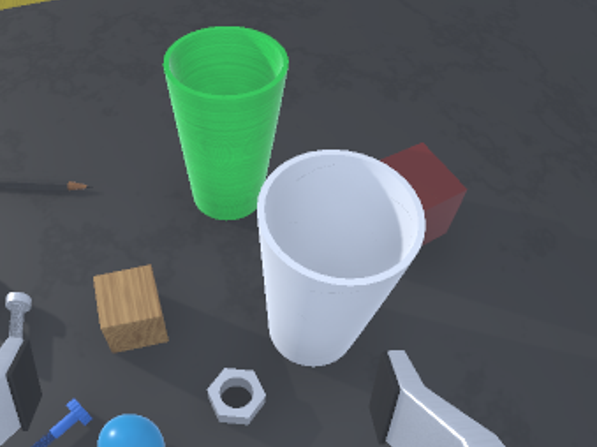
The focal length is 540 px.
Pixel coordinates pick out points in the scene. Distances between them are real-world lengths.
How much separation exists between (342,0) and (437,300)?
0.343m

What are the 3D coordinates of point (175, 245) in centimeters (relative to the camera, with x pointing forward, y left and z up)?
(32.8, 7.6, -1.4)

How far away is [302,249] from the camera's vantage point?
0.926 ft

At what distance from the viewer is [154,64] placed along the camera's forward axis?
0.435 metres

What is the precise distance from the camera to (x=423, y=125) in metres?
0.415

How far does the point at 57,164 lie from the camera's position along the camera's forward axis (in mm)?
358

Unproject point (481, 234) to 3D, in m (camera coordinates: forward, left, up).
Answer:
(0.355, -0.125, -0.009)

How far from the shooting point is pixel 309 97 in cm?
42.3

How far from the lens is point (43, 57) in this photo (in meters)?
0.433

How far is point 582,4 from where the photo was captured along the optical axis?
0.593 m

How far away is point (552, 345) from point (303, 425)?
0.529ft

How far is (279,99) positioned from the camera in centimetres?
27.8

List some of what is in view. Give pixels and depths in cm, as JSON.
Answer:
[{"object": "bolt", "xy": [57, 430], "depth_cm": 24.1}, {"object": "cup", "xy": [337, 238], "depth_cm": 27.8}, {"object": "block", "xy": [129, 308], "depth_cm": 26.4}, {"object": "nut", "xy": [240, 381], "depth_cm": 27.2}, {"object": "ball", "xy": [131, 446], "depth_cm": 22.2}]
